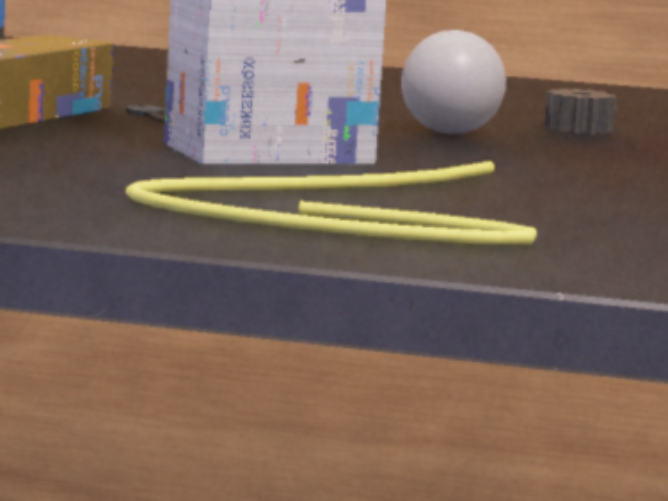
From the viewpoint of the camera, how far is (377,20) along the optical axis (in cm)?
109.1

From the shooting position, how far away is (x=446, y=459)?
1787 mm

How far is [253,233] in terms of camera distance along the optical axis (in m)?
0.92

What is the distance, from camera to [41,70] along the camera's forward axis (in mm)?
1172

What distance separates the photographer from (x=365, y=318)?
85.4 cm

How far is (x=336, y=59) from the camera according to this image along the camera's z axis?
1.09m

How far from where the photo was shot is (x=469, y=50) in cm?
119.8

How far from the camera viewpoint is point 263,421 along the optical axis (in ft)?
5.94
